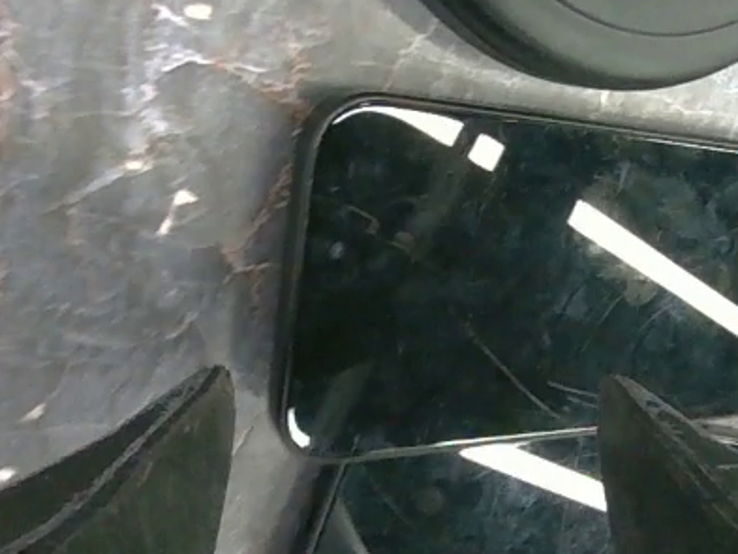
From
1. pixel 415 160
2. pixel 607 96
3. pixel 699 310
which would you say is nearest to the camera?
pixel 415 160

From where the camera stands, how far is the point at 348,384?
0.521 ft

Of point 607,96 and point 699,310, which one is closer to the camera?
point 607,96

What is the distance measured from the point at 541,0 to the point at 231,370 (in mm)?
90

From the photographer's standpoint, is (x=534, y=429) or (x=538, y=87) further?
(x=534, y=429)

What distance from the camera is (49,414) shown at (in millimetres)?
151

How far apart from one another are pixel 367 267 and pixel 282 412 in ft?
0.11

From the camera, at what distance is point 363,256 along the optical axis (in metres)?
0.15

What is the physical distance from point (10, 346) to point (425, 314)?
75mm

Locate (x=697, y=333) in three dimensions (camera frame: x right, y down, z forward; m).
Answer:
(0.081, 0.014, 0.195)

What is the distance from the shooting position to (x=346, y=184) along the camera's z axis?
0.14m

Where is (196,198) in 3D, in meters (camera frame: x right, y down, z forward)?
(-0.030, -0.014, 0.146)

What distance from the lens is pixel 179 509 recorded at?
11.7cm

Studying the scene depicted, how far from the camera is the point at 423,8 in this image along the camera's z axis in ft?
0.49

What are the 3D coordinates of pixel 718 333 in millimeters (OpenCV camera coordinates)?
(88, 14, 198)

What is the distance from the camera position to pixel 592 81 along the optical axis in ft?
0.51

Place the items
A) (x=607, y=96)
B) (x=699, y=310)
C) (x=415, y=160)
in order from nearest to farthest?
(x=415, y=160) < (x=607, y=96) < (x=699, y=310)

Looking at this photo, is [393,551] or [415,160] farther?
[393,551]

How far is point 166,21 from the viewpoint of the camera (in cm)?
13.3

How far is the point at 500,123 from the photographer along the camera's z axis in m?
0.15

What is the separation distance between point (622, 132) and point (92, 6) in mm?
103

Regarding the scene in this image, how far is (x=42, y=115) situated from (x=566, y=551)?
165 millimetres
